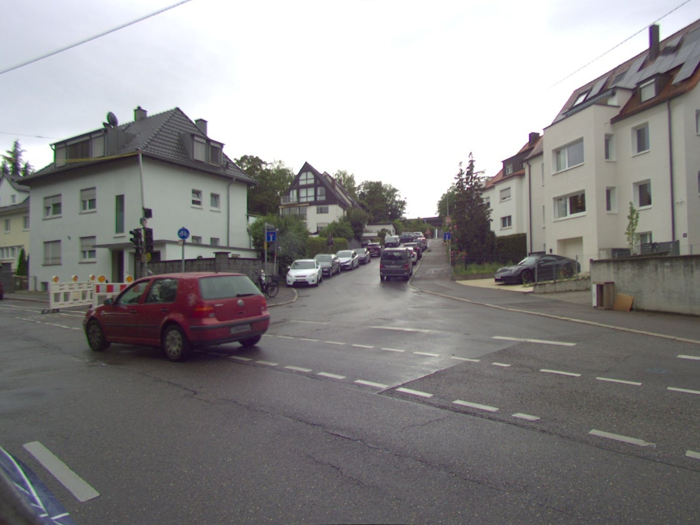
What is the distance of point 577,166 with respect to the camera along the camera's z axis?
25.8 meters

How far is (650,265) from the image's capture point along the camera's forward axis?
11714 millimetres

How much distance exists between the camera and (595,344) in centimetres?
751

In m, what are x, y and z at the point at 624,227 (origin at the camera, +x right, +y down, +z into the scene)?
(15.60, -1.92, 24.03)

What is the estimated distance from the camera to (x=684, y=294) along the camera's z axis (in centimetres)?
1072

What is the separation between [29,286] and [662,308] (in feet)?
119

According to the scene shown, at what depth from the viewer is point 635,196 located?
77.0ft

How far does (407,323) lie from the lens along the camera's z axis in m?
10.9

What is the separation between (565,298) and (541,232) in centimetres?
1697

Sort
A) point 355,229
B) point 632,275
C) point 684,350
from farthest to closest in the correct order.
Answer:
point 355,229 → point 632,275 → point 684,350

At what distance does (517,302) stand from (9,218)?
50.5 meters

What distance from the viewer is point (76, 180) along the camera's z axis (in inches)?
1119

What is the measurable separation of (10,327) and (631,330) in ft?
51.6

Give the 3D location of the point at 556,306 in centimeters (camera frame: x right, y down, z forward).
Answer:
(670, 137, 1384)

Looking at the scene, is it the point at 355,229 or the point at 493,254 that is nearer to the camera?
the point at 493,254

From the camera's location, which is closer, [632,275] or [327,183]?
[632,275]

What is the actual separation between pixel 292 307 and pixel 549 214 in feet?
83.5

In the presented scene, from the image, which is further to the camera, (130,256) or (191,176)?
(191,176)

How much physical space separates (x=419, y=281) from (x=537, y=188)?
40.0 ft

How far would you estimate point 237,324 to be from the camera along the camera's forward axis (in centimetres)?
635

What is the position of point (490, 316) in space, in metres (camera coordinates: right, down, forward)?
(3.77, 1.42, 11.57)

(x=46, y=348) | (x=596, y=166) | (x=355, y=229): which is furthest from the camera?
(x=355, y=229)

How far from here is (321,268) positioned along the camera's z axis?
2757 cm
